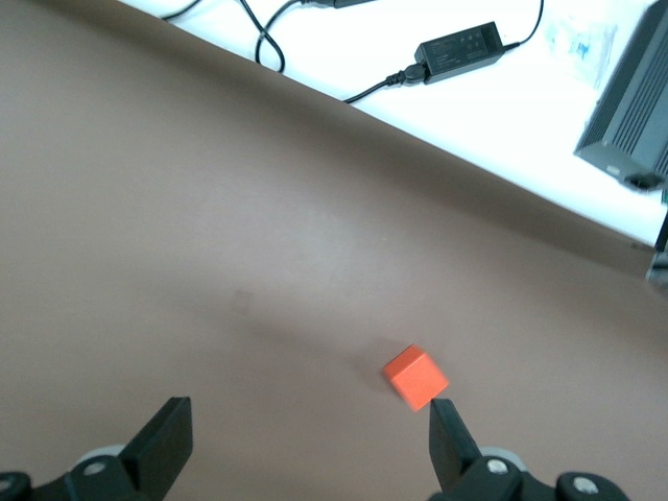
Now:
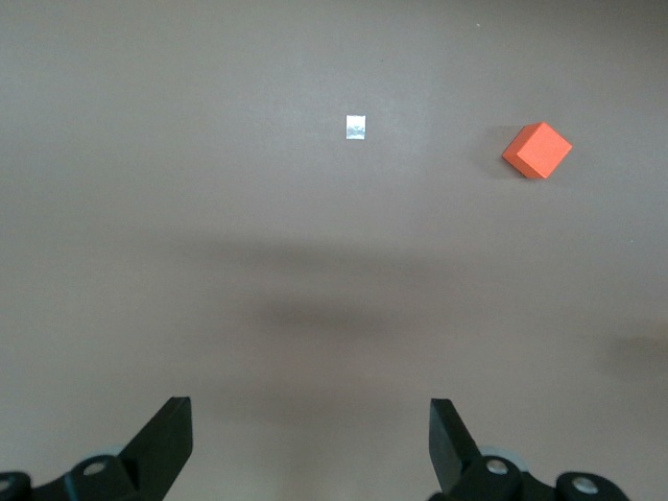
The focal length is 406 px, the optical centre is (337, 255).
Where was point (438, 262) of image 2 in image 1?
[297, 466]
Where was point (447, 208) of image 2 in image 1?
[318, 409]
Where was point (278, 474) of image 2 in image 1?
out of view
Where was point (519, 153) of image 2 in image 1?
[397, 378]
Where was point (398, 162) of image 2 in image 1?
[277, 350]
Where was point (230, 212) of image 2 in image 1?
[80, 359]
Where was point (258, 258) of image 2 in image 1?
[96, 417]
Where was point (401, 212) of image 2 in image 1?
[269, 402]
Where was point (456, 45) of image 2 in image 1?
[360, 252]
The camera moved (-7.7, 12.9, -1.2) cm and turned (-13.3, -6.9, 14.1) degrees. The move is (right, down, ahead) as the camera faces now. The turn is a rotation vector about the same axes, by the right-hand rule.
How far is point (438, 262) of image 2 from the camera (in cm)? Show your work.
Match in image 1: (297, 466)
Lens distortion: small
Corrected for the turn = (297, 466) rotated by (13.3, 6.9, -14.1) degrees = (384, 356)
Parallax in y = 356 - 262 = 94 px
Pixels from centre = 356 - 255 = 101 px
Depth = (focal length × move down - pixels from centre × move ahead) / parallax = (406 × 12.9 - 101 × (-1.2)) / 94 = (5237.4 - (-121.2)) / 94 = 5358.6 / 94 = 57.0 cm
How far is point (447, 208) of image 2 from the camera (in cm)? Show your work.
Match in image 1: (318, 409)
Lens distortion: small
Corrected for the turn = (318, 409) rotated by (13.3, 6.9, -14.1) degrees = (391, 304)
Parallax in y = 304 - 208 = 96 px
Pixels from centre = 304 - 255 = 49 px
Depth = (focal length × move down - pixels from centre × move ahead) / parallax = (406 × 12.9 - 49 × (-1.2)) / 96 = (5237.4 - (-58.8)) / 96 = 5296.2 / 96 = 55.2 cm
